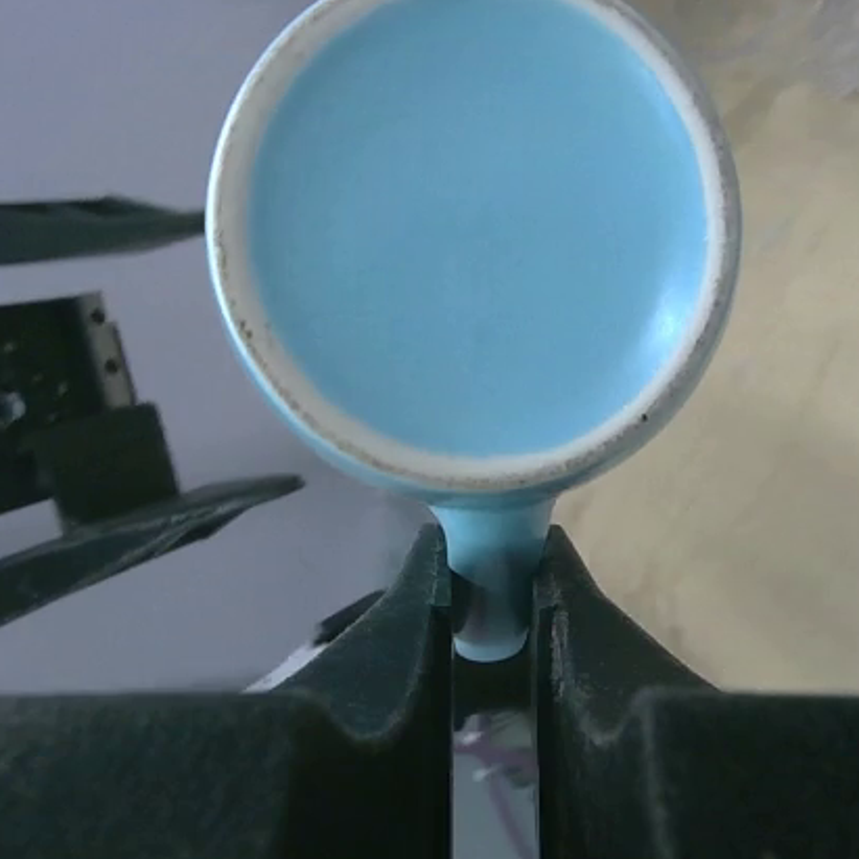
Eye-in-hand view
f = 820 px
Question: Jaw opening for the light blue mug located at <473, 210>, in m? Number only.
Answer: 0.060

